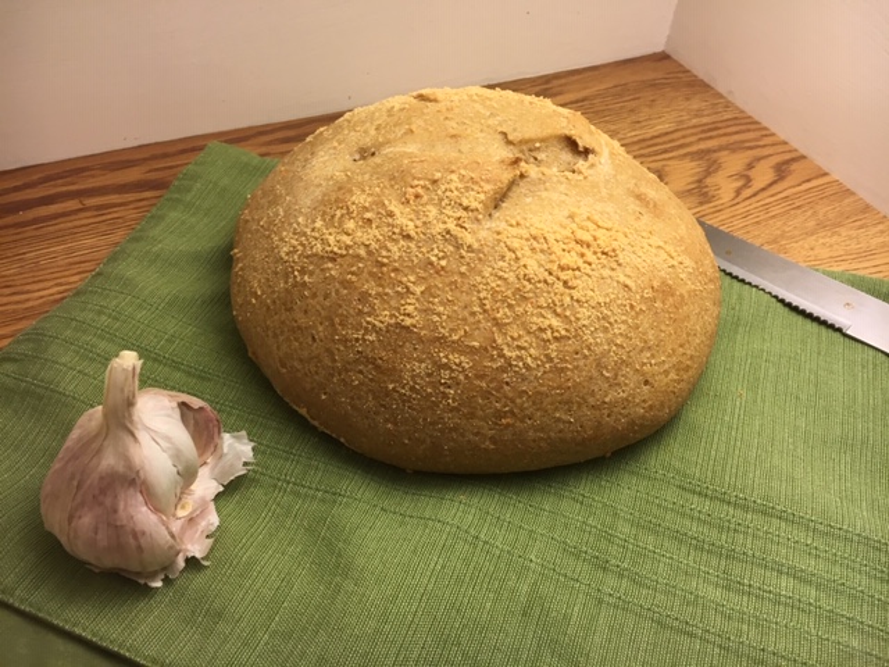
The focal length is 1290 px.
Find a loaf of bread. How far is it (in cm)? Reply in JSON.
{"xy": [472, 284], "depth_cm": 50.9}
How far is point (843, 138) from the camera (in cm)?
74.3
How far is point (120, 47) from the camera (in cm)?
66.7
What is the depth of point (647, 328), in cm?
52.3
